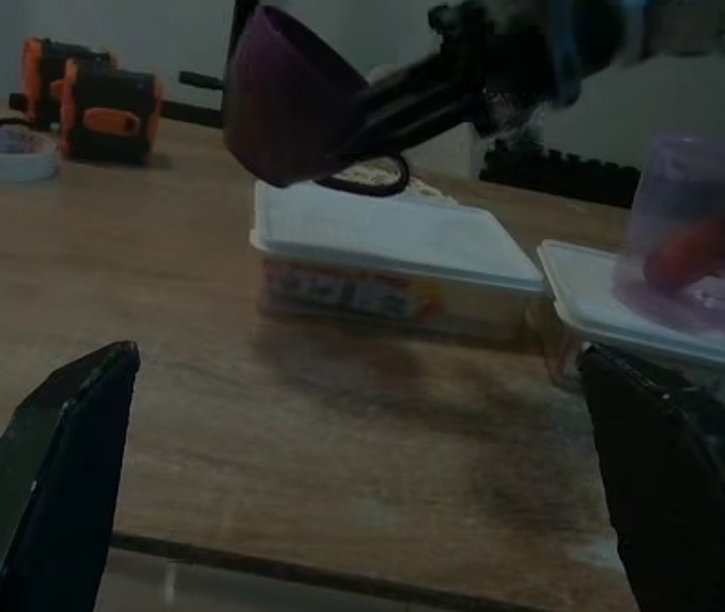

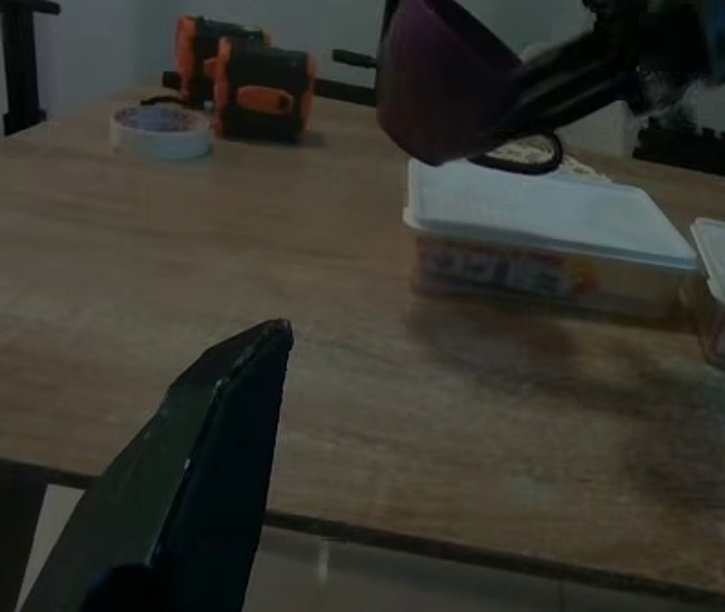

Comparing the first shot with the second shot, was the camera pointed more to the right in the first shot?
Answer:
yes
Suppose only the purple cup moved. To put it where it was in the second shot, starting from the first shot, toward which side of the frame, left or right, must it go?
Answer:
right
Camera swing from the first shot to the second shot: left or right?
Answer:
left
